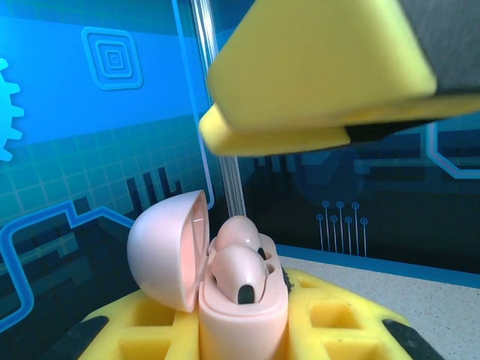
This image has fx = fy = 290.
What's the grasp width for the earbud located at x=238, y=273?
Just about 0.5 in.

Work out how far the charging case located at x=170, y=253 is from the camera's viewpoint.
About 2.5 in from the camera.

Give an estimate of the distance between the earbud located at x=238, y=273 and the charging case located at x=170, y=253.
I get 0.6 in.

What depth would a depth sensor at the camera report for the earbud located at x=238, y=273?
2.5 in.

